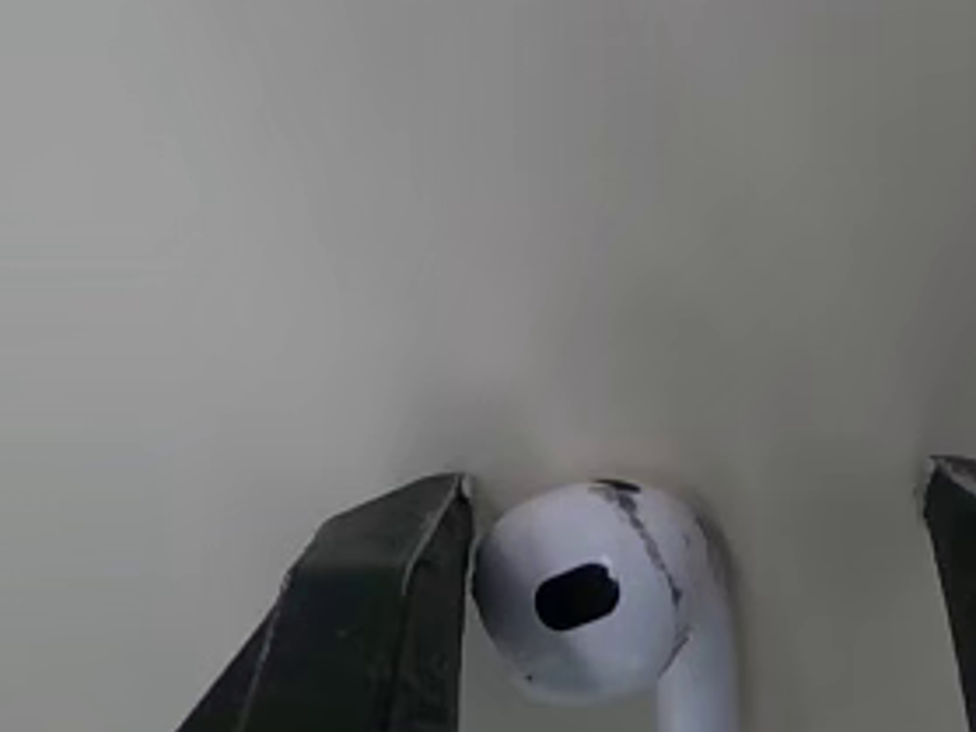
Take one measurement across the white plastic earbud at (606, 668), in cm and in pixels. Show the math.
Actual size ≈ 1.7 cm
Opposite edges: (524, 692), (733, 632)
Size in pixels = √((733 - 524)² + (692 - 632)²) = 217 px
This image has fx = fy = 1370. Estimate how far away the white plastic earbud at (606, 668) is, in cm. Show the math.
Depth = focal length × actual size / size in pixels = 1370 × 1.7 / 217 = 10.7 cm
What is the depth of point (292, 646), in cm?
7.3
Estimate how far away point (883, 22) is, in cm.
9.1
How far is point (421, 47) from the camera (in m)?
0.092
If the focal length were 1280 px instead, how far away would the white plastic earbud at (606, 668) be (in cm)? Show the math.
Depth = focal length × actual size / size in pixels = 1280 × 1.7 / 217 = 10.0 cm
